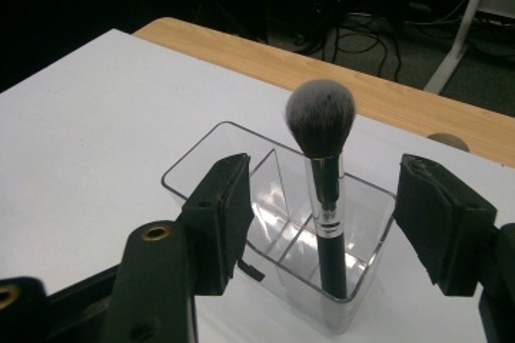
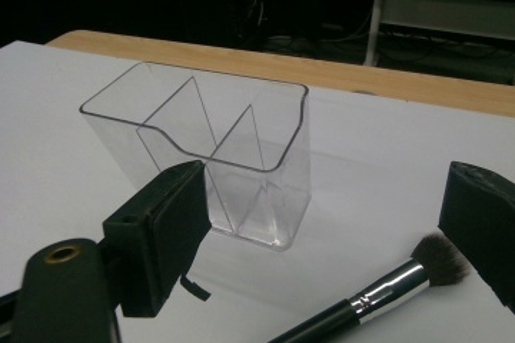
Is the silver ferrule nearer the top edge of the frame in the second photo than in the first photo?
No.
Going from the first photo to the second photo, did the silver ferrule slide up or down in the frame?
Down.
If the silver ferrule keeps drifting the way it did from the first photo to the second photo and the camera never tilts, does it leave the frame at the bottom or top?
Bottom.
